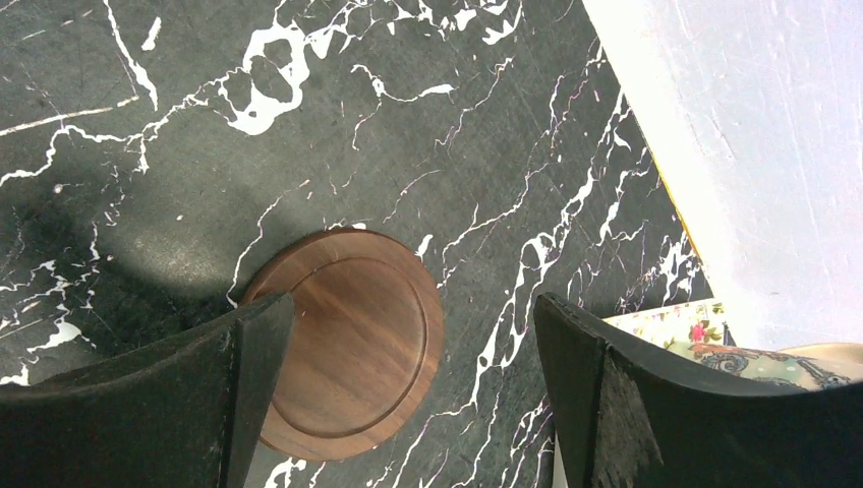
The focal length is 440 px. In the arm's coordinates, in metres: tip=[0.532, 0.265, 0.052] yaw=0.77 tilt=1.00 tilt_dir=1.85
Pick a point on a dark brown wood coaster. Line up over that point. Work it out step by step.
Dark brown wood coaster: pixel (350, 341)
Where the gripper would land: (370, 292)
Offset right in the picture ~ -0.008 m
Offset up in the picture ~ -0.018 m
Picture right, in the arm's axes = (cos(yaw), sin(yaw)) = (cos(0.77), sin(0.77)) = (0.718, 0.696)
Picture up, in the arm's axes = (-sin(yaw), cos(yaw)) = (-0.696, 0.718)
Move = offset right * picture right + offset up * picture up = -0.008 * (0.718, 0.696) + (-0.018) * (-0.696, 0.718) = (0.007, -0.018) m
Target = tip + move = (0.532, 0.265) + (0.007, -0.018) = (0.539, 0.247) m
Distance to move = sqrt(0.007**2 + (-0.018)**2) = 0.019 m
Lined up already (within 0.02 m)? 0.019 < 0.02, so yes
